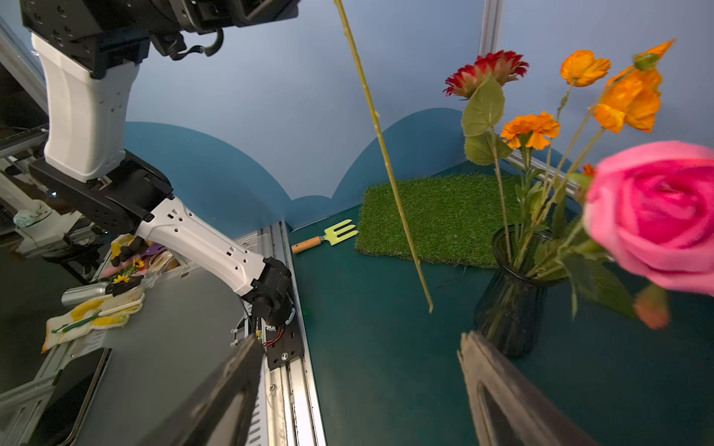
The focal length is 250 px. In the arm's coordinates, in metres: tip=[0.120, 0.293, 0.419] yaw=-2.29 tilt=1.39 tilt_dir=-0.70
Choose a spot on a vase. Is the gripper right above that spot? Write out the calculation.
Vase: at (509, 307)
Going straight down, the gripper lands: below the image
Gap right in the image ≈ 0.201 m
Gap up in the image ≈ 0.188 m
Image right, in the arm's axes = (cos(yaw), sin(yaw)) = (cos(-2.29), sin(-2.29)) = (-0.659, -0.752)
Image up, in the arm's axes = (-sin(yaw), cos(yaw)) = (0.752, -0.659)
Move = gap right × image right + gap up × image up = 0.201 × (-0.659, -0.752) + 0.188 × (0.752, -0.659) = (0.009, -0.275) m
Target = tip + move = (0.120, 0.293) + (0.009, -0.275) = (0.129, 0.018) m
Distance to move = √(0.009² + (-0.275)²) = 0.275 m
Lined up (within 0.02 m)? 0.275 ≥ 0.02, so no
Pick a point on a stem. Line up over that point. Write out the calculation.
Stem: at (494, 143)
Going straight down, the gripper lands: below the image
Gap right in the image ≈ 0.191 m
Gap up in the image ≈ 0.303 m
Image right, in the arm's axes = (cos(yaw), sin(yaw)) = (cos(-2.29), sin(-2.29)) = (-0.659, -0.752)
Image up, in the arm's axes = (-sin(yaw), cos(yaw)) = (0.752, -0.659)
Move = gap right × image right + gap up × image up = 0.191 × (-0.659, -0.752) + 0.303 × (0.752, -0.659) = (0.102, -0.343) m
Target = tip + move = (0.120, 0.293) + (0.102, -0.343) = (0.222, -0.050) m
Distance to move = √(0.102² + (-0.343)²) = 0.358 m
Lined up before the move (within 0.02 m)? 0.358 ≥ 0.02, so no
